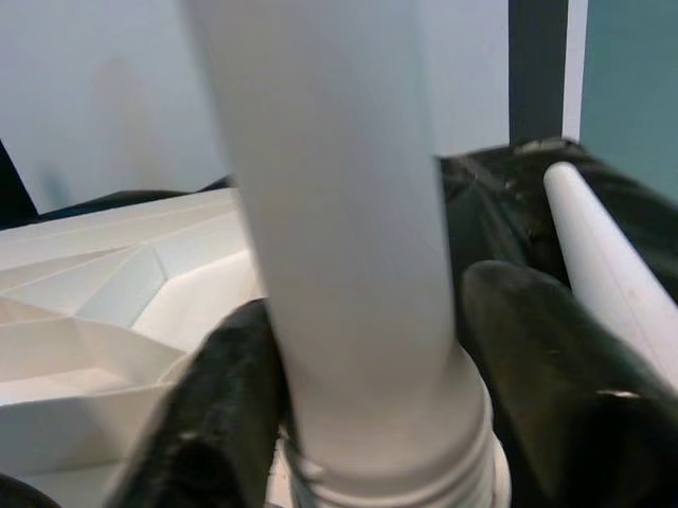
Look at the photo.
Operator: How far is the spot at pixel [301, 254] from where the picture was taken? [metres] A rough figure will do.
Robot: 0.07 m
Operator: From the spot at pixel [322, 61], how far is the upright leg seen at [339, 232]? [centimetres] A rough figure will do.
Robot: 2 cm
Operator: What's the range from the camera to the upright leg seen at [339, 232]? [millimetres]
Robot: 64 mm
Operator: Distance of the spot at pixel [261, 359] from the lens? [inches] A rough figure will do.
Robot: 3 in
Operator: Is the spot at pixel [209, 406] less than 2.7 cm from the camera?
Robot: no
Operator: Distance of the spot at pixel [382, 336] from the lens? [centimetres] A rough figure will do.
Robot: 7 cm
